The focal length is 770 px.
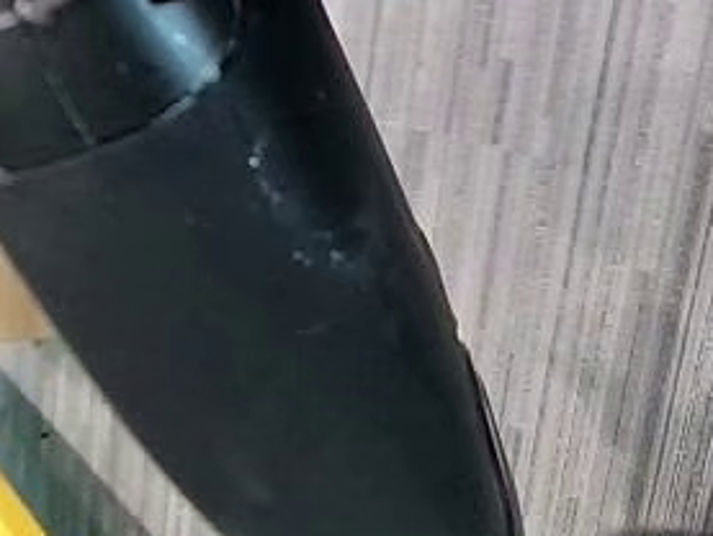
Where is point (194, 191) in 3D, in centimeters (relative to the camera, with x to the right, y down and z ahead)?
(-1.3, -0.6, 6.4)

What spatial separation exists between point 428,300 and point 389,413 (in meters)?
0.012

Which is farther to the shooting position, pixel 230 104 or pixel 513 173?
pixel 513 173

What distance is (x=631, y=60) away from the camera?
26.98 inches

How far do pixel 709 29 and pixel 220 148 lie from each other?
0.674m

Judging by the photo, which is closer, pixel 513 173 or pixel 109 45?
pixel 109 45

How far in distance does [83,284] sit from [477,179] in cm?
79.0

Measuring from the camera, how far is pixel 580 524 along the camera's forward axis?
0.777m

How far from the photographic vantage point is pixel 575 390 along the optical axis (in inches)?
30.21

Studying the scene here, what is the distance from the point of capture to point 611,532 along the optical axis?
753mm

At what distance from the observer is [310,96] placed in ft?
0.216

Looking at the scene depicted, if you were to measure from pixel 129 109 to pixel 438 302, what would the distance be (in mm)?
39

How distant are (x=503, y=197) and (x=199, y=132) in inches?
30.43

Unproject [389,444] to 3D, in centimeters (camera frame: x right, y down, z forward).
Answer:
(0.3, 1.7, 8.1)

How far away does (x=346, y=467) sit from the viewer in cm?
8.1

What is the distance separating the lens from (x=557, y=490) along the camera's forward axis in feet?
2.608

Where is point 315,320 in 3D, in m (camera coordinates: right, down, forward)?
(-0.004, 0.005, 0.072)

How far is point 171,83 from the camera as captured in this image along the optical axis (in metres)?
0.059

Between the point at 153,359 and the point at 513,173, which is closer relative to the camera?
the point at 153,359

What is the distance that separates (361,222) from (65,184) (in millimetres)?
25

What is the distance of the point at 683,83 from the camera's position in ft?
2.132
